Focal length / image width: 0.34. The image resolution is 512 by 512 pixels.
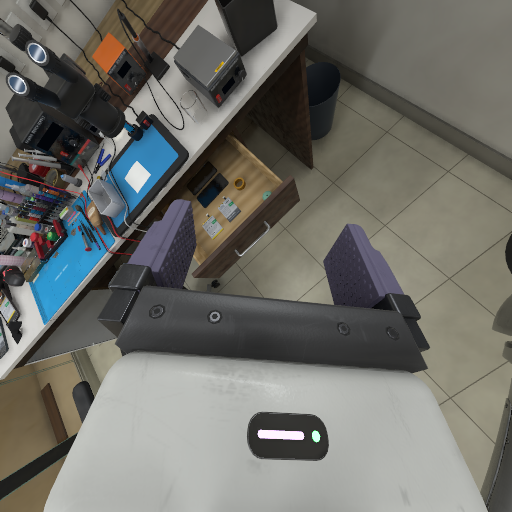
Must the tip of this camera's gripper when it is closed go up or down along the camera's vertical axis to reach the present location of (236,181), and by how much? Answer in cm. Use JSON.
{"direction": "up", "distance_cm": 28.4}

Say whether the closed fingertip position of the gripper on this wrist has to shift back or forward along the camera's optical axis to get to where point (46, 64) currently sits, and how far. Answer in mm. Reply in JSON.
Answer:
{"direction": "forward", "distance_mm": 190}

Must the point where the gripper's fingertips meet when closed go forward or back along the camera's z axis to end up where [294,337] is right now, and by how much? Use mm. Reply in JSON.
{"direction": "back", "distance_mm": 70}

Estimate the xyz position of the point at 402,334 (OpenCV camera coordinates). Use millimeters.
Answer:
(51, 27, 67)

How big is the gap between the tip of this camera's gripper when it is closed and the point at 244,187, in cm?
69.1

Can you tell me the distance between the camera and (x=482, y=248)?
0.94 meters

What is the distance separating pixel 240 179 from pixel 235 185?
30mm

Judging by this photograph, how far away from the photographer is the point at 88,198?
0.72 metres

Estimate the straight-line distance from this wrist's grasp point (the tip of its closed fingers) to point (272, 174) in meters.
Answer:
0.56

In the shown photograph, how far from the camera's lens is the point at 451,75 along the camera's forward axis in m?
0.83

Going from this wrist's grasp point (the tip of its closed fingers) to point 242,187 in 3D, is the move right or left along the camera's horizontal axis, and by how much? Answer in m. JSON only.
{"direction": "left", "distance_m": 0.060}

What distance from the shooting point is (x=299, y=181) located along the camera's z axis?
4.174ft

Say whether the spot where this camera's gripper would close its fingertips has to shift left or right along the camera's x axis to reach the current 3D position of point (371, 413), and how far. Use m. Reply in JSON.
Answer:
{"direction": "right", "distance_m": 0.023}

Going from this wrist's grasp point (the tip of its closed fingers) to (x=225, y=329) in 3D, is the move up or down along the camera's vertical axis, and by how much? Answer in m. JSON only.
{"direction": "down", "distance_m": 0.037}

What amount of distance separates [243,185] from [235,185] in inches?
1.42

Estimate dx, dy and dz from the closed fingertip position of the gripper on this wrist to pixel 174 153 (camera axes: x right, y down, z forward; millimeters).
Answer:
(-257, -300, 462)

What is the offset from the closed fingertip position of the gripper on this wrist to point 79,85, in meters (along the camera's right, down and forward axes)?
(-0.367, -0.334, 0.263)

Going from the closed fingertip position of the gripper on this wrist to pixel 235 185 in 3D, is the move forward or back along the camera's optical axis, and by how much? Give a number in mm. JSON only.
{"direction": "forward", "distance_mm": 640}

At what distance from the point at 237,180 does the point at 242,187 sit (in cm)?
4.0

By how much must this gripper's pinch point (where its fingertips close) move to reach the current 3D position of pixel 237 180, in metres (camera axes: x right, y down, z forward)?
(-0.081, -0.288, 0.641)
